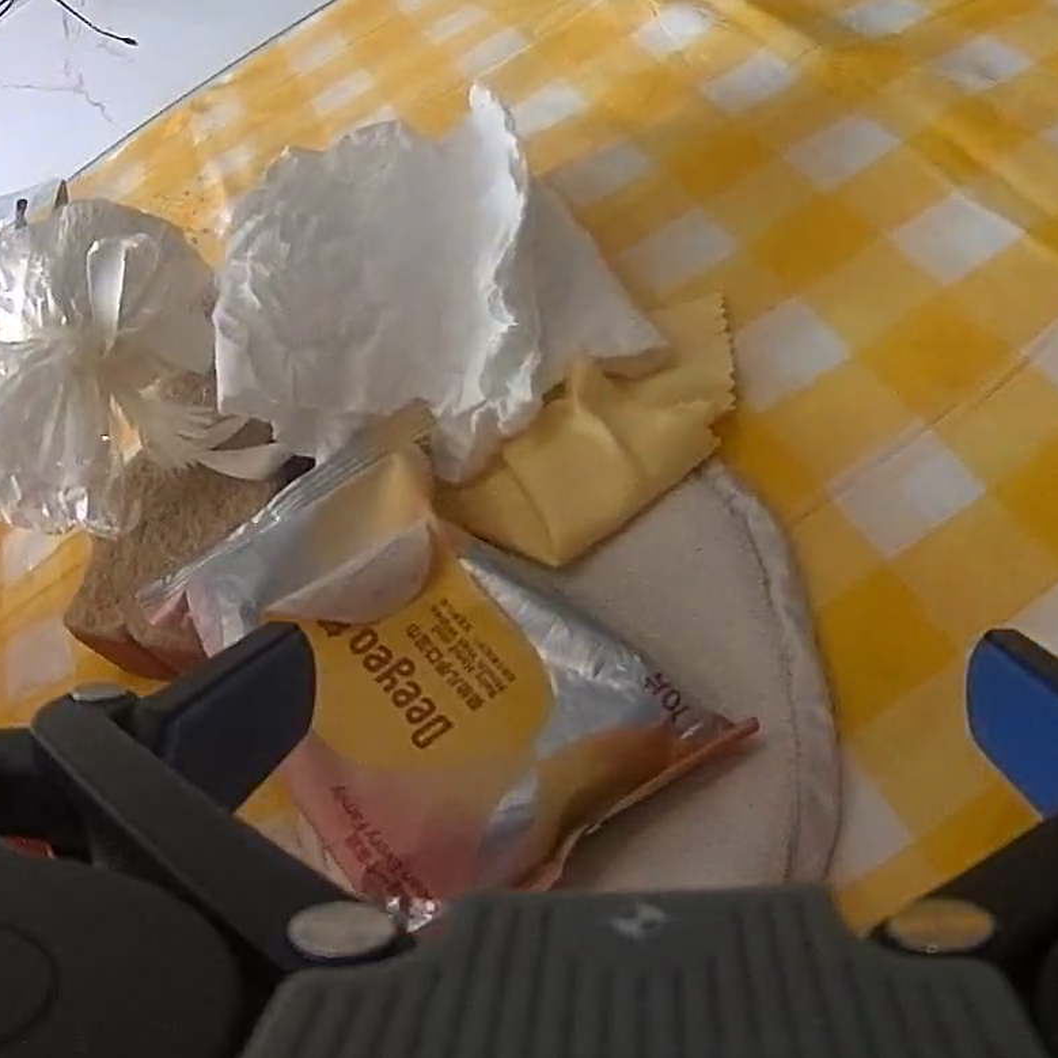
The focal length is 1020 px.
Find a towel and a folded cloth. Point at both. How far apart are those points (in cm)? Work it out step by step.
Towel: pixel (730, 564), depth ≈ 22.6 cm
Folded cloth: pixel (577, 470), depth ≈ 23.9 cm
Difference across the image ≈ 4.0 cm
Depth difference = 23.9 − 22.6 = 1.3 cm
Straight-line distance = √(difference across the image² + depth difference²) = √(4.0² + 1.3²) = 4.2 cm
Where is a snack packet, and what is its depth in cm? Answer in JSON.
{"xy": [442, 700], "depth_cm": 19.1}
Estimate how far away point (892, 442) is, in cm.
23.9
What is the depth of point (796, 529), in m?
0.23
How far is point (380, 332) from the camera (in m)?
0.25
